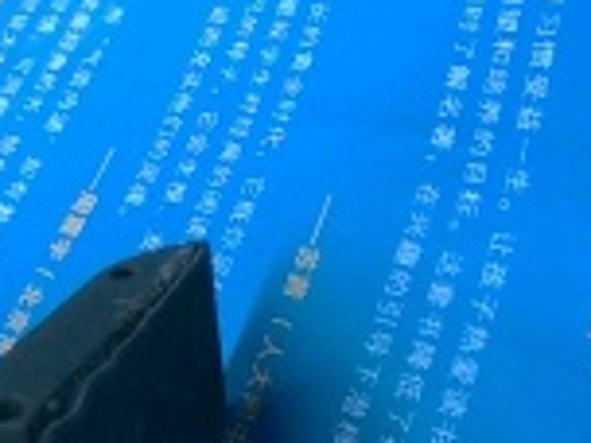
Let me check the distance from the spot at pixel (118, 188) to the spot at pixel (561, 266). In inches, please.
~2.8 in
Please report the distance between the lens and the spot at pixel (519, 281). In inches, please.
~3.3 in
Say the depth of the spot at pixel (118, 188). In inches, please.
~5.1 in
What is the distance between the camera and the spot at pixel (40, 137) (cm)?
~13.9 cm
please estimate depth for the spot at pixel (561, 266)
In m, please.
~0.081 m
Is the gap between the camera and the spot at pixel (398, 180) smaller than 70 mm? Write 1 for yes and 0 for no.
0
